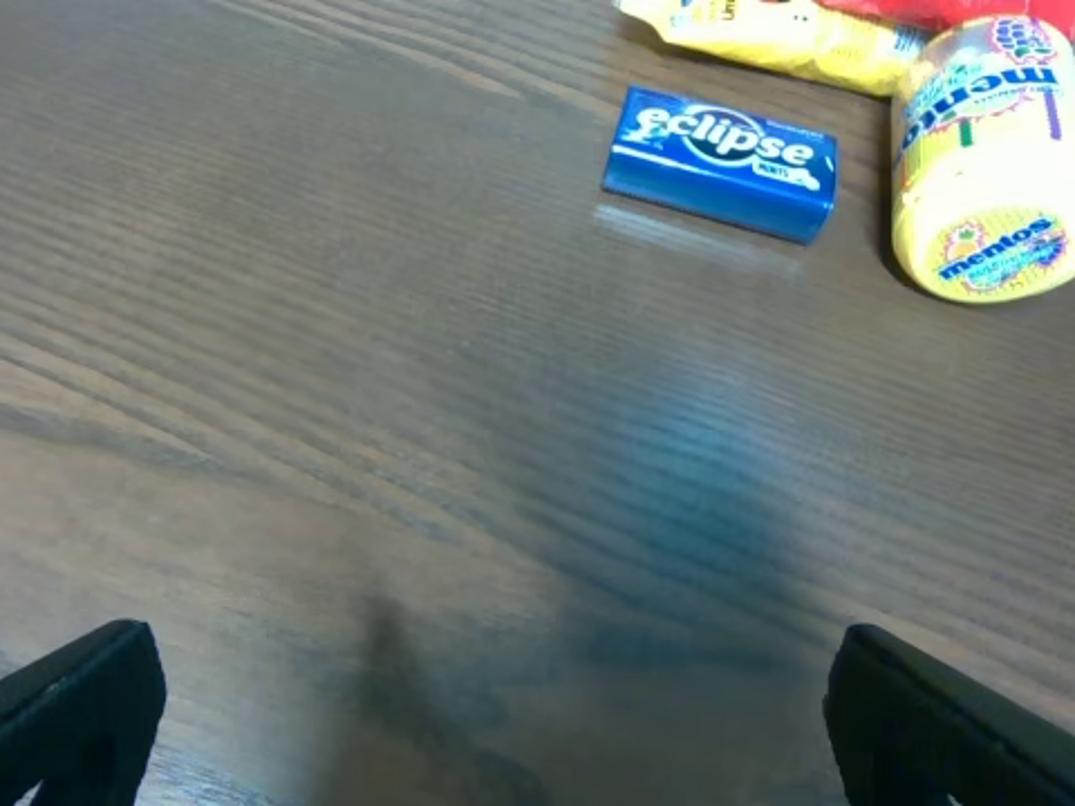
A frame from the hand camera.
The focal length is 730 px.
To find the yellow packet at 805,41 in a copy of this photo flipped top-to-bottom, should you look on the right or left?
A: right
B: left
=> A
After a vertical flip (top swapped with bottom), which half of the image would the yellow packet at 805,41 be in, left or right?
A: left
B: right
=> B
